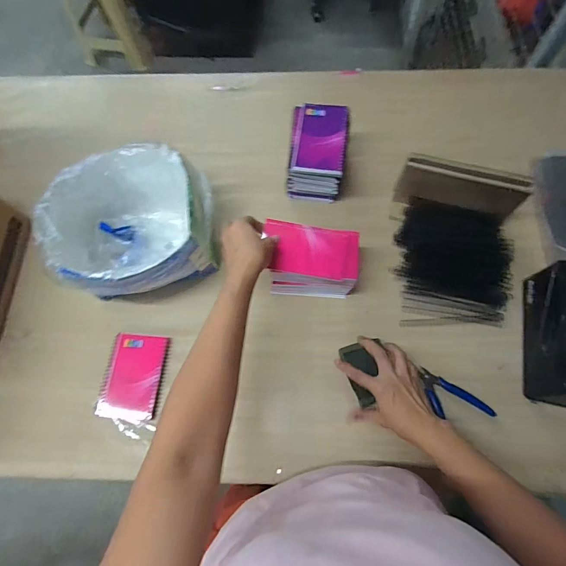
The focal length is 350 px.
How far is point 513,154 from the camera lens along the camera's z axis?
0.90 m

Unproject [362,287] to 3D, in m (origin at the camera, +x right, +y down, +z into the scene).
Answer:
(0.142, 0.009, 0.616)

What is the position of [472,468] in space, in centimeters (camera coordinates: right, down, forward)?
(21.9, 21.4, 39.9)

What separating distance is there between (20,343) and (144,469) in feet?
1.62

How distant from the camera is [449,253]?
0.60 metres

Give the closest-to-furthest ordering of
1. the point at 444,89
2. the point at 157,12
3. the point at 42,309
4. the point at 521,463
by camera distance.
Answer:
the point at 521,463 → the point at 42,309 → the point at 444,89 → the point at 157,12

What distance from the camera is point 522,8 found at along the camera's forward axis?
3.440 ft

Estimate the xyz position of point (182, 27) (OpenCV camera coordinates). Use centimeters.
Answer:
(-65.0, -166.1, 224.7)

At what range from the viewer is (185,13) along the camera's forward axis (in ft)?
7.18

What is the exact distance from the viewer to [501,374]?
1.827 ft

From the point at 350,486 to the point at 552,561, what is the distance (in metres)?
0.19

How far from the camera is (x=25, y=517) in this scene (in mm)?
1399

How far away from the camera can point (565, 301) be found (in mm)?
510

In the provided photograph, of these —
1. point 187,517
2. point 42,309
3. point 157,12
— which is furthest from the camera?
point 157,12

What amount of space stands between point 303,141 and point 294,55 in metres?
2.15

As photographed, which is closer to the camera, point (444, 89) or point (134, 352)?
point (134, 352)

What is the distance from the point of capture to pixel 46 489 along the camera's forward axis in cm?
142.3

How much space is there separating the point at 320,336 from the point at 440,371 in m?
0.20

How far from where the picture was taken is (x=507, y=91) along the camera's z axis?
2.850 ft

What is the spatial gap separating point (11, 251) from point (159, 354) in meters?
0.34

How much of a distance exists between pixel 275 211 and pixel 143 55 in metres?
2.31

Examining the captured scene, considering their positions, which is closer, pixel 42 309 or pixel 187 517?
pixel 187 517

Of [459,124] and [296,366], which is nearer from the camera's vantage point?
[296,366]
